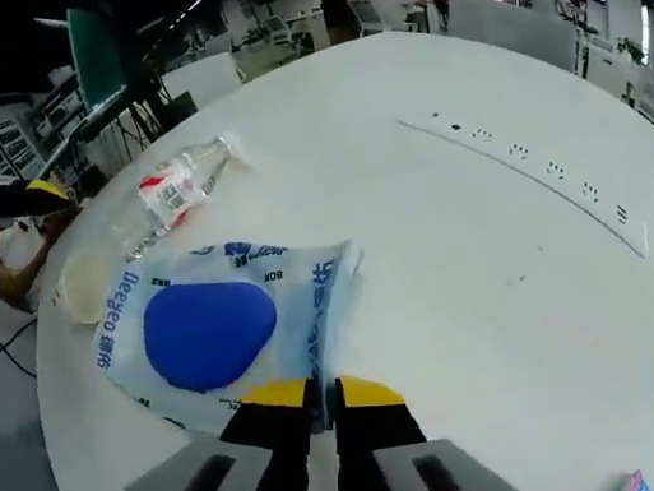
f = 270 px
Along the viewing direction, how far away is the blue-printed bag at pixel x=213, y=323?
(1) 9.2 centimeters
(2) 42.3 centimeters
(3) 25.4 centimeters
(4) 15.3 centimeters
(4)
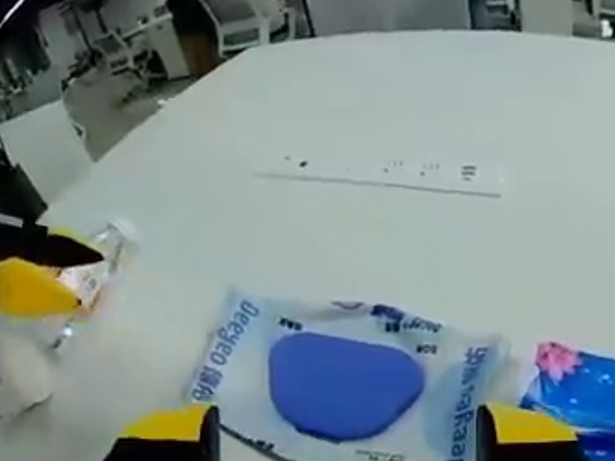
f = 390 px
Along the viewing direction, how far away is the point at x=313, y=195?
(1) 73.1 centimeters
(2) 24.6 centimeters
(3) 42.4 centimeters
(3)
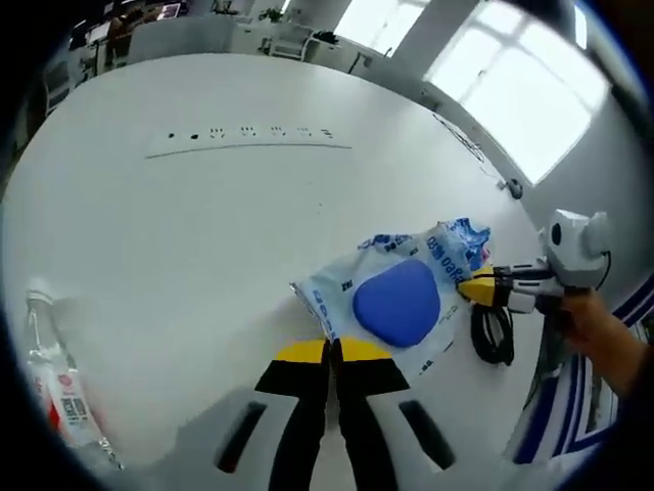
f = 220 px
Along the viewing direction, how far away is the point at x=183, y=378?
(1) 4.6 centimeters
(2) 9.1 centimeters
(2)
